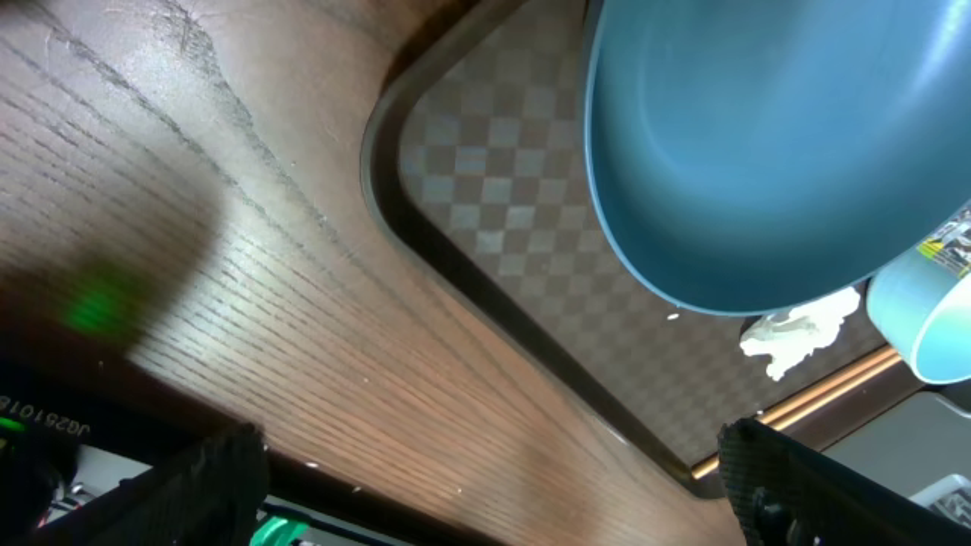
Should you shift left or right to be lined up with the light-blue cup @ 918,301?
Right, that's it.

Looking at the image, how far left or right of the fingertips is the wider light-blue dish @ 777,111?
Approximately 0.129 m right.

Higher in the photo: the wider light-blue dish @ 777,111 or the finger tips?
In the photo, the wider light-blue dish @ 777,111 appears higher than the finger tips.

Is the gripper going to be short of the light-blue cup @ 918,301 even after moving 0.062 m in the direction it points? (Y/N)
Y.

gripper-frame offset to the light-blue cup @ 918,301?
Go 0.221 m right, 0.050 m down and 0.149 m forward.

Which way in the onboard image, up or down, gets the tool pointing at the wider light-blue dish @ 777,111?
Go up.

